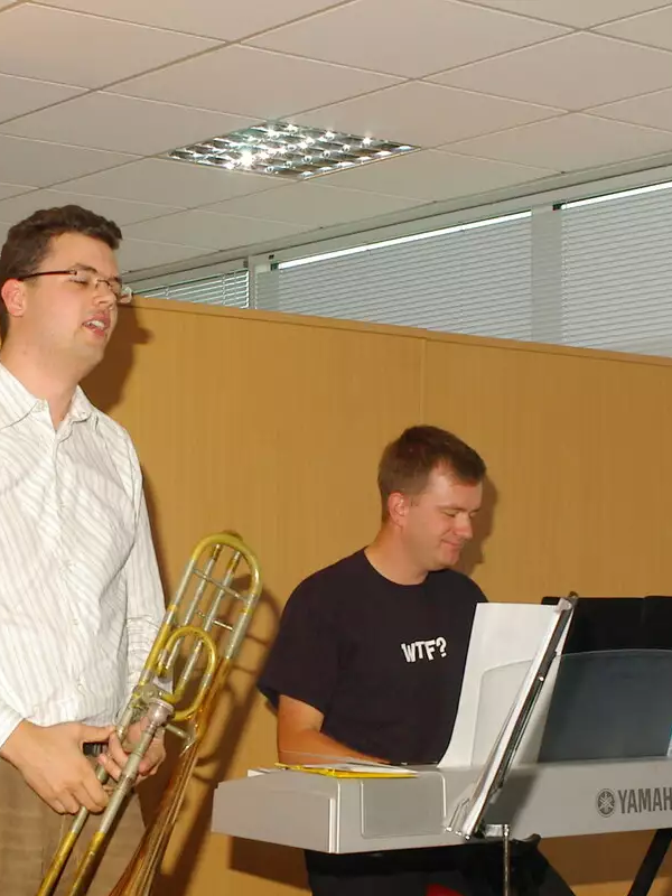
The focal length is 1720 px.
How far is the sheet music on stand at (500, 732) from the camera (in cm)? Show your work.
Endpoints: (527, 604), (469, 837)
True size ≈ 35.8 cm
Size in pixels = √((527 - 469)² + (837 - 604)²) = 240 px
Distance from the camera = focal length × true size / size in pixels = 1720 × 35.8 / 240 = 256.6 cm
